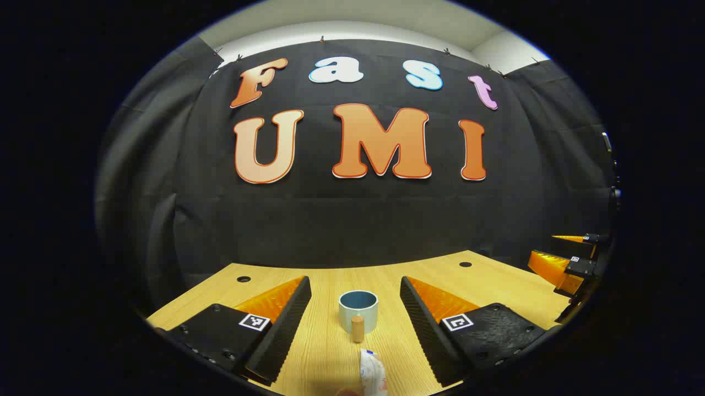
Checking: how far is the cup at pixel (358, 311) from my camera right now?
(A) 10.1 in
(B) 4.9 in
(A) 10.1 in
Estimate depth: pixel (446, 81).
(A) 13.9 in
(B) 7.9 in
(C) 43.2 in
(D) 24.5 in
(D) 24.5 in
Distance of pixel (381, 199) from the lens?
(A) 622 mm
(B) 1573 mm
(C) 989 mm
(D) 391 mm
(A) 622 mm
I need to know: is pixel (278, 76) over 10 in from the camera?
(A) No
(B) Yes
(B) Yes
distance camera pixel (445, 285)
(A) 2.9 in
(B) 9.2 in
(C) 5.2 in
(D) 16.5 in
(D) 16.5 in
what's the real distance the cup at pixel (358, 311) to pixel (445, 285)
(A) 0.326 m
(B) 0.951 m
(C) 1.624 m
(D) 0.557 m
(A) 0.326 m
